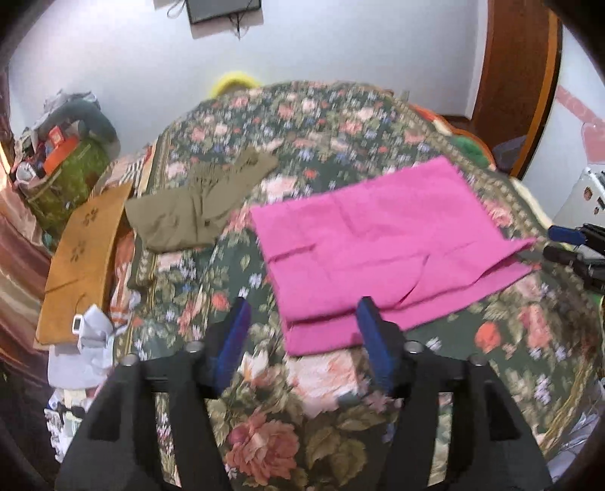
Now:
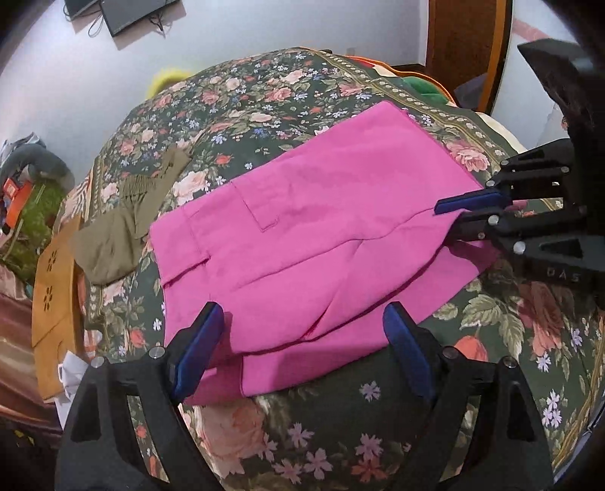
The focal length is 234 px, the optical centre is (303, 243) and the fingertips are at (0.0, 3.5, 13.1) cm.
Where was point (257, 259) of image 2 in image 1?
[354, 254]
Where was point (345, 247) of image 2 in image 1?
[418, 258]
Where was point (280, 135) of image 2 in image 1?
[358, 164]
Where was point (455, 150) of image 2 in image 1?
[489, 207]
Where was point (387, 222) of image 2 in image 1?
[442, 249]
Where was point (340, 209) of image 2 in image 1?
[410, 232]
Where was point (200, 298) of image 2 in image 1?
[309, 274]
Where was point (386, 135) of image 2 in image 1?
[442, 185]
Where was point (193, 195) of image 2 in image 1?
[283, 195]
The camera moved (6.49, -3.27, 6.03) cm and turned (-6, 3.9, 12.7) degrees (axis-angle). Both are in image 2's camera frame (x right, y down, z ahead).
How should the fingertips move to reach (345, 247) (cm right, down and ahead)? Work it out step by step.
In image 1: (418, 258)
Lens distortion: too large to triangulate
Depth by eye ≈ 14.7 cm
Right of the camera = (x − centre x) × depth / focal length = (345 − 303) × 14.7 / 234 = 2.6 cm
Down from the camera = (y − centre y) × depth / focal length = (247 − 243) × 14.7 / 234 = 0.3 cm
Offset = (right, down, depth) − fingertips = (2.6, 0.3, 14.7) − (0.0, 3.5, 13.1) = (2.6, -3.2, 1.6) cm
Would closing now pinch that exact spot? no
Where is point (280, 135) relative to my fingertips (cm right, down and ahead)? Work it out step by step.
In image 1: (358, 164)
Lens distortion: too large to triangulate
Depth by eye ≈ 30.8 cm
Right of the camera ≈ -3.3 cm
Down from the camera ≈ -15.6 cm
Offset = (right, down, depth) − fingertips = (-3.3, -15.6, 30.8) − (0.0, 3.5, 13.1) = (-3.3, -19.1, 17.7) cm
Would closing now pinch that exact spot? no
